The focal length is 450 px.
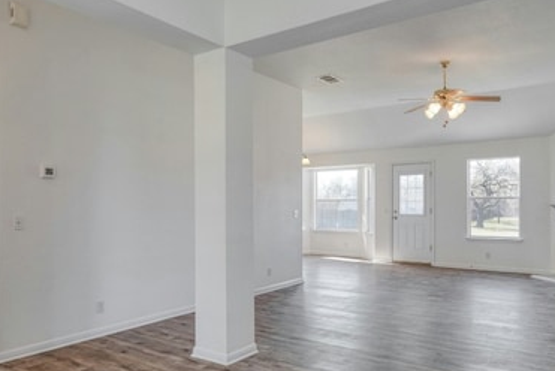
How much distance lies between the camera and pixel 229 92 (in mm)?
3542

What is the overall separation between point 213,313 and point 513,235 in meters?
6.76

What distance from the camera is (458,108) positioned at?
5.07 metres

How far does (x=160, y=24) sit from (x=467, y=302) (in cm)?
474

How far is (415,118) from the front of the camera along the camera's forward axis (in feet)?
26.0

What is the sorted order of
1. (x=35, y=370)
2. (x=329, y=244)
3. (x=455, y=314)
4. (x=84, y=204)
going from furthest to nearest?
(x=329, y=244), (x=455, y=314), (x=84, y=204), (x=35, y=370)

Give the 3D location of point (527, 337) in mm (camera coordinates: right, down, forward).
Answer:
(2323, 1413, 4106)

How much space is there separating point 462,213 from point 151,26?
7.31m

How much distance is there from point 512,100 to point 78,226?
6.18m

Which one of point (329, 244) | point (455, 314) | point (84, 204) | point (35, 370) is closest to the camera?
point (35, 370)

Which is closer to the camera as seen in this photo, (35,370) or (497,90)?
(35,370)

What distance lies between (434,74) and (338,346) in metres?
3.65

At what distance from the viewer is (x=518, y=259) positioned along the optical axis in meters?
8.14

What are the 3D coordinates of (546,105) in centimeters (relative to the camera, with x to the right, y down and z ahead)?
(404, -119, 676)

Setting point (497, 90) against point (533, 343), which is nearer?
point (533, 343)

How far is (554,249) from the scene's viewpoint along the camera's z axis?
304 inches

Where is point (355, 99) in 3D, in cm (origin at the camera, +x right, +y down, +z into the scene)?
(123, -134, 716)

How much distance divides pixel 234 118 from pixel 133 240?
1825mm

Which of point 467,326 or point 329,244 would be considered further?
point 329,244

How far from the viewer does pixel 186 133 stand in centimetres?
521

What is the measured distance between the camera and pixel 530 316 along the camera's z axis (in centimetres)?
488

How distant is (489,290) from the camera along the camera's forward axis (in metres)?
6.32

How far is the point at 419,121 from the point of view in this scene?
8016 millimetres
